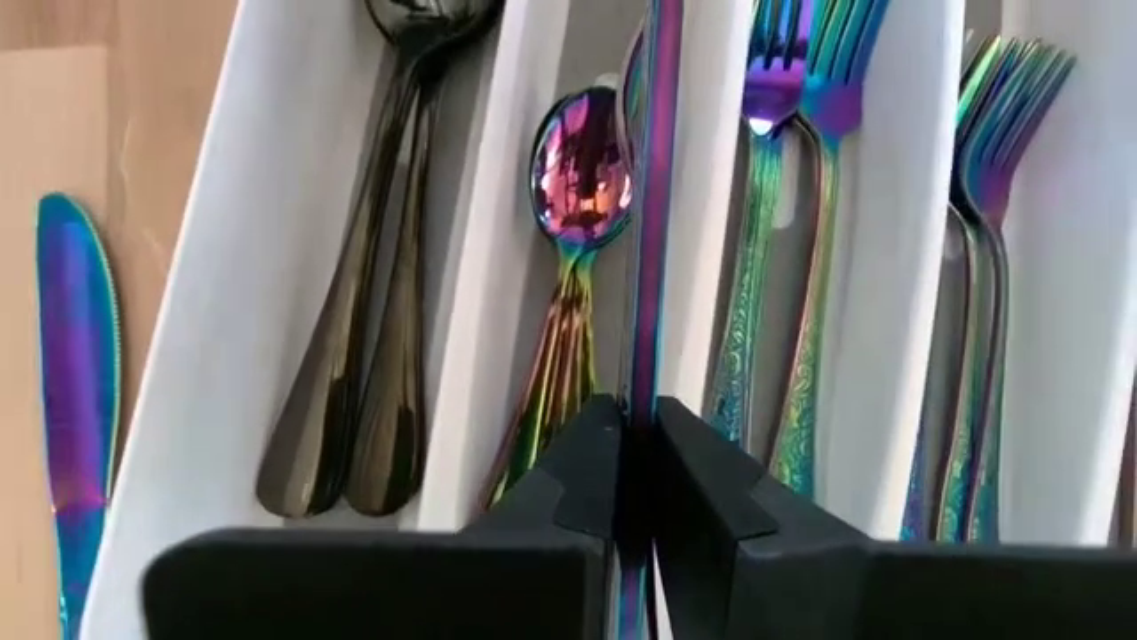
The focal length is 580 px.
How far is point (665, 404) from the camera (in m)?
0.099
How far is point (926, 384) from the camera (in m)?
0.181
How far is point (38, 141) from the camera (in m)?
0.174
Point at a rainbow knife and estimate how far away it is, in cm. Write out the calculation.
Pixel: (73, 392)
Edge pixels: (46, 417), (120, 414)
Apparent span = √((120 − 46)² + (417 − 414)²) = 74 px
Actual span ≈ 2.1 cm
Depth = focal length × actual span / apparent span = 580 × 2.1 / 74 = 16.5 cm
